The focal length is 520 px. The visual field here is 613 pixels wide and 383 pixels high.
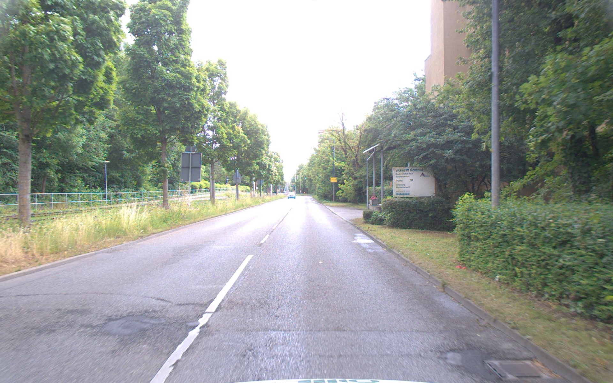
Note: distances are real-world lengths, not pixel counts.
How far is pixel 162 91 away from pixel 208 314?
18.5 m

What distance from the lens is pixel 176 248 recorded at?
550 inches

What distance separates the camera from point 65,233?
12.4m

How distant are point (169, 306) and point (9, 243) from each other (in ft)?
17.2

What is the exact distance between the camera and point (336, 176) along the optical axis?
74.6 m

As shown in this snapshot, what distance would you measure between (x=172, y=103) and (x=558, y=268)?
2019 cm

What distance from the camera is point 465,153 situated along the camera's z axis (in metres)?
18.5

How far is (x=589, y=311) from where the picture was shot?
5.85 metres

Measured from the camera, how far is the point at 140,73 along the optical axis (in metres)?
23.7

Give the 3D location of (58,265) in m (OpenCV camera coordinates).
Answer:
(-5.04, 1.46, 10.25)

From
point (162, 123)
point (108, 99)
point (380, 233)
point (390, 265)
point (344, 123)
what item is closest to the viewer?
point (390, 265)

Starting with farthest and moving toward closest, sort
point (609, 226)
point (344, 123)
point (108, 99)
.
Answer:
point (344, 123) → point (108, 99) → point (609, 226)

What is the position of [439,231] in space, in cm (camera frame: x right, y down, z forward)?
(463, 148, 1866)

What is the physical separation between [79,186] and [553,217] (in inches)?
2016

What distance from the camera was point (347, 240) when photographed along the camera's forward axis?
16.6 meters

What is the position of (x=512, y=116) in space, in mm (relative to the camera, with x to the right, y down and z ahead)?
(3908, -1344, 10023)

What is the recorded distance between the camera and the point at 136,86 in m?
23.6

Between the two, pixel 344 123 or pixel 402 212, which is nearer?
pixel 402 212

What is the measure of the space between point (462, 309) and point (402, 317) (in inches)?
40.5

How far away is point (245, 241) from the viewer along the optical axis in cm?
1621

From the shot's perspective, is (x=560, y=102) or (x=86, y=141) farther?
(x=86, y=141)

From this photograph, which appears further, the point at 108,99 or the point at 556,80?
the point at 108,99

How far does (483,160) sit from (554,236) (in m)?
12.3
